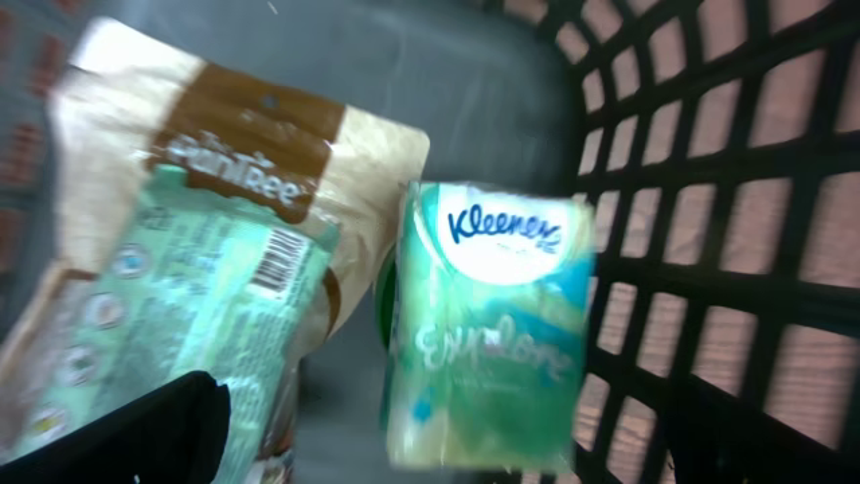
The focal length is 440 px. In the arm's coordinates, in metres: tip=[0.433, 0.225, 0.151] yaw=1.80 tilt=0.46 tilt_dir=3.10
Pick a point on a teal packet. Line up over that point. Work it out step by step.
Teal packet: pixel (195, 304)
Going straight down, the gripper lands at: (419, 374)
Error right in the image ≈ -0.078 m
Error up in the image ≈ 0.008 m
Image right, in the arm's axes = (cos(yaw), sin(yaw)) = (cos(1.80), sin(1.80)) = (-0.227, 0.974)
Image up, in the arm's axes = (-sin(yaw), cos(yaw)) = (-0.974, -0.227)
Move = error right × image right + error up × image up = -0.078 × (-0.227, 0.974) + 0.008 × (-0.974, -0.227) = (0.010, -0.078) m
New position = tip + move = (0.433, 0.225) + (0.010, -0.078) = (0.443, 0.147) m
Length of the move = √(0.010² + (-0.078)²) = 0.079 m
Already lined up (within 0.02 m)? 0.079 ≥ 0.02, so no
